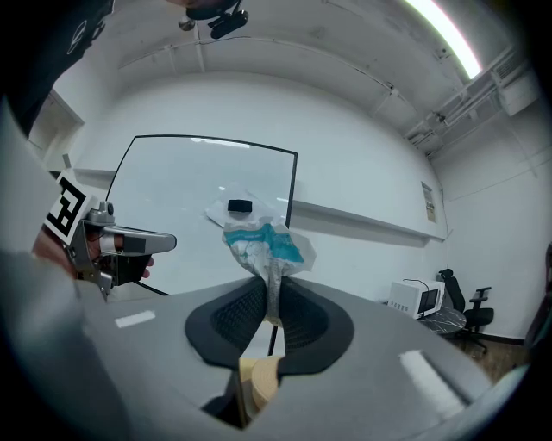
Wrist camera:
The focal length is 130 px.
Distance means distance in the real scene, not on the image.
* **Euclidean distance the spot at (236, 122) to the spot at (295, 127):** 20 inches
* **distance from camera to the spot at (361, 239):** 42 inches
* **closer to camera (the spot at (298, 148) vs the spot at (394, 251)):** The spot at (298, 148)
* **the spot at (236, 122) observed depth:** 36 inches
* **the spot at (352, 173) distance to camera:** 39 inches
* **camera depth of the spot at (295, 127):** 40 inches
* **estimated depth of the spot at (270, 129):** 38 inches
